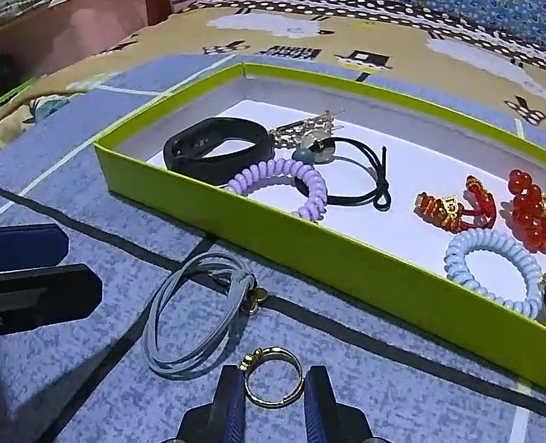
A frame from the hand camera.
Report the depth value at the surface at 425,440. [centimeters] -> 10.2 cm
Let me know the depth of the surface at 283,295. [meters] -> 0.148 m
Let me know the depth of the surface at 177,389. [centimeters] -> 11.9 cm
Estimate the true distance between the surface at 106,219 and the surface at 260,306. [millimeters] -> 106 mm
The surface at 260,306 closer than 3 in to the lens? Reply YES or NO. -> NO
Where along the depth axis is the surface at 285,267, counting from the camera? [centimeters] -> 15.8 cm
